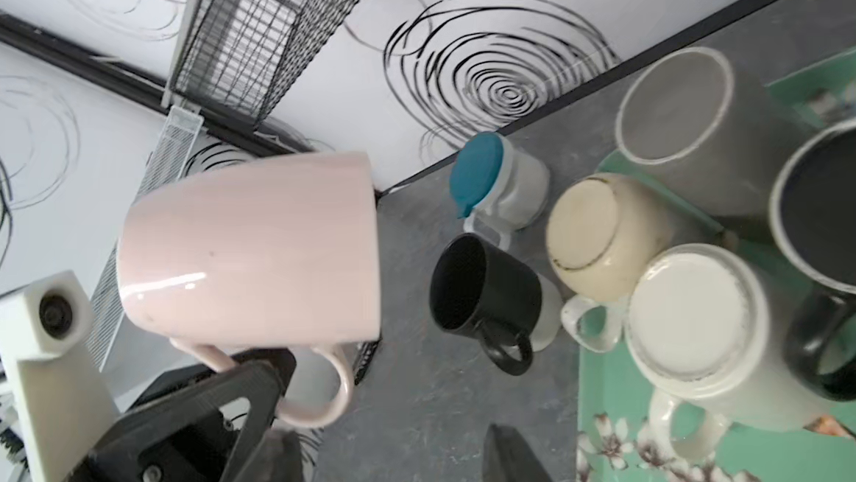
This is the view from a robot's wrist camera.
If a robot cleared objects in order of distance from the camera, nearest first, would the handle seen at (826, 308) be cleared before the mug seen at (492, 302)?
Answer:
Yes
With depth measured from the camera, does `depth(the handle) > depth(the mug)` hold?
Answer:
No
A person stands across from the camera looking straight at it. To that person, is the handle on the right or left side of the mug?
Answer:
Left
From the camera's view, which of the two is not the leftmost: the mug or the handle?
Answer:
The handle
